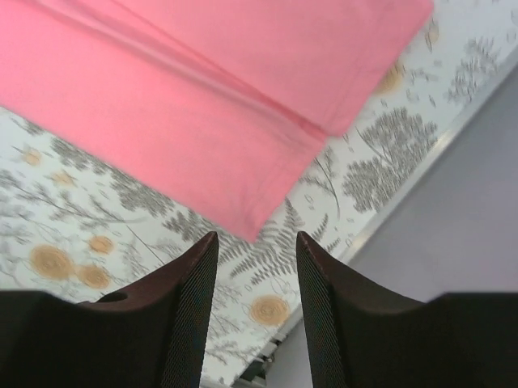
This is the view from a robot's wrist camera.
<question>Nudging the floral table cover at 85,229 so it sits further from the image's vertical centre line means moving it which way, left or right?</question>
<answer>left</answer>
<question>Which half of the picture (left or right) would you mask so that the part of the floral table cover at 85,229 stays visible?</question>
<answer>right</answer>
